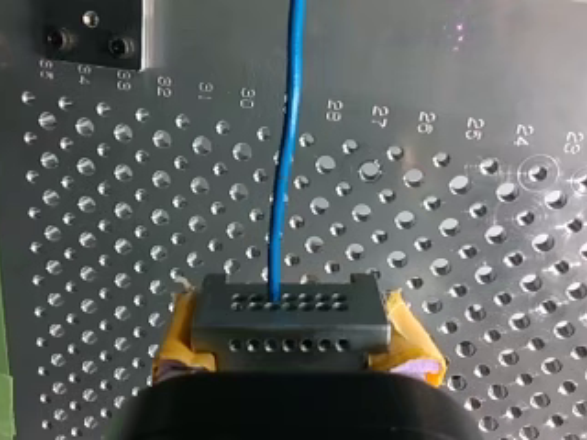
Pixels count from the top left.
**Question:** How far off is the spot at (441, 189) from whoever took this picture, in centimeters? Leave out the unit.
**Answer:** 24.9

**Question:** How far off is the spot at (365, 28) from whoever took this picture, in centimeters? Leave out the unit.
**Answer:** 23.4

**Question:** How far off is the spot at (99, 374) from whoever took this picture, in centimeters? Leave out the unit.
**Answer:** 31.8

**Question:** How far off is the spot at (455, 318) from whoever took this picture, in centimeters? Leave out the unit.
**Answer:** 26.7

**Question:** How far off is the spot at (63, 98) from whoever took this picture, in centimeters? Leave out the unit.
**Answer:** 26.8

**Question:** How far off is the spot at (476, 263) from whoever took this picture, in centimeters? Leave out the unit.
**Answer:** 25.7

